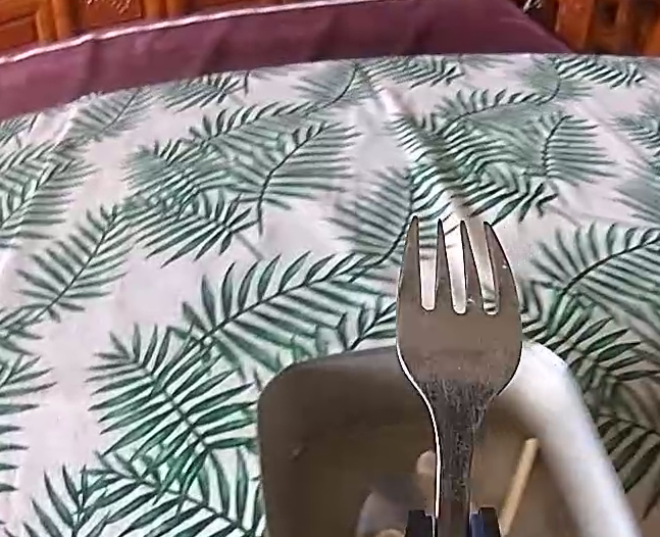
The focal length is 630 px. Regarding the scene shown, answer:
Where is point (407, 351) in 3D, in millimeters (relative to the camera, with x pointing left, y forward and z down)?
(-17, 133, 18)

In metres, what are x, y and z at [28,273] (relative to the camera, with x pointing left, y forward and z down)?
(0.198, 0.377, -0.004)

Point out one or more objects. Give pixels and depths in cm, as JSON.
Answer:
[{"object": "white utensil tray", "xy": [587, 434], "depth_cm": 20.9}, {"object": "metal fork", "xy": [456, 332], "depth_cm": 13.5}]

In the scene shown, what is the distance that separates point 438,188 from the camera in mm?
421

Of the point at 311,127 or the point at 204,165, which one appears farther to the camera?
the point at 311,127

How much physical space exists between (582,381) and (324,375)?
0.139 metres

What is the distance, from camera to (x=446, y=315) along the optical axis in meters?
0.138

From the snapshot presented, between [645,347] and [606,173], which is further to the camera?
[606,173]

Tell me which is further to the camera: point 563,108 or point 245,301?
point 563,108

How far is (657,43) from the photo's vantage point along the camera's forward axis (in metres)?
0.731

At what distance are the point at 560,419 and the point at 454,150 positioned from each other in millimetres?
273

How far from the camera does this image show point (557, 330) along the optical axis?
0.319 m

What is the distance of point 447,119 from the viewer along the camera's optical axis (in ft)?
1.649

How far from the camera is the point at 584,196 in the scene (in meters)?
0.419

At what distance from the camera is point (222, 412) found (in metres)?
0.289

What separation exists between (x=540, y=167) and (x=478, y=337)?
0.347 meters

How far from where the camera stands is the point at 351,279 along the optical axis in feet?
1.165

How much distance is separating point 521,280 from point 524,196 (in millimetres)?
90
